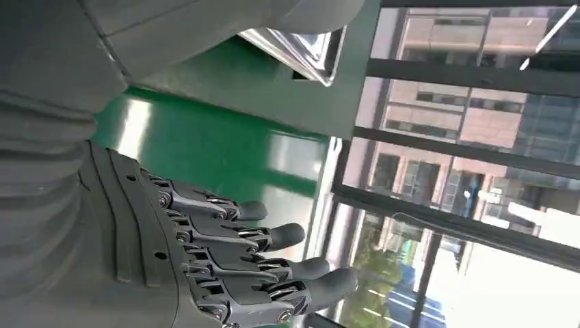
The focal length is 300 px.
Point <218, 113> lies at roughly 0.361 meters from the camera.
